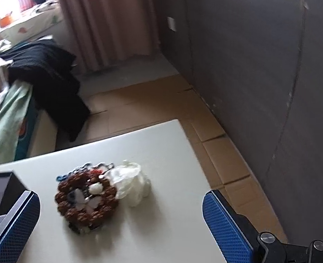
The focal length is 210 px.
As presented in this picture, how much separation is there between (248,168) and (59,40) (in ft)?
5.12

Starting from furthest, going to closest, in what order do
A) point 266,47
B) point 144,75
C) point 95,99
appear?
point 144,75 > point 95,99 > point 266,47

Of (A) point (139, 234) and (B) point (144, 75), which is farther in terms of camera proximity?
(B) point (144, 75)

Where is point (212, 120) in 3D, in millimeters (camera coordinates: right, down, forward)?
(264, -56, 1074)

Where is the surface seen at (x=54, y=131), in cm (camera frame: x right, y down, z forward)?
(-51.7, -0.1, 93.9)

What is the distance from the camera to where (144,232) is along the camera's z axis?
0.25 meters

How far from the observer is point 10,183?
0.866 ft

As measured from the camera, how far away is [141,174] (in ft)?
0.98

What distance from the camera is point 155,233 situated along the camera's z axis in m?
0.25

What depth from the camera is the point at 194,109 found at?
115.7 cm

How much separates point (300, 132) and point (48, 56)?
120.7 centimetres

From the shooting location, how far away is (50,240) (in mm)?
247

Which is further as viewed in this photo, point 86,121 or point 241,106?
point 86,121

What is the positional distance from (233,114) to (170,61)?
88.3cm

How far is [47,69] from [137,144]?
74.4 cm

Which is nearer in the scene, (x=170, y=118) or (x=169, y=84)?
(x=170, y=118)

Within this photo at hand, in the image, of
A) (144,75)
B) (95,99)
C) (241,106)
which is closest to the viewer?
(241,106)

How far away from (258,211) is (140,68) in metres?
1.33

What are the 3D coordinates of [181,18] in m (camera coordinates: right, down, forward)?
(0.137, -0.639, 1.095)

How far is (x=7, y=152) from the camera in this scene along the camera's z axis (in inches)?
19.09

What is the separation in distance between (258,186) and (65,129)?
0.96m

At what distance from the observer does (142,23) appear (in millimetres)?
1502

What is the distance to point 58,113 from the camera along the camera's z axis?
973 mm
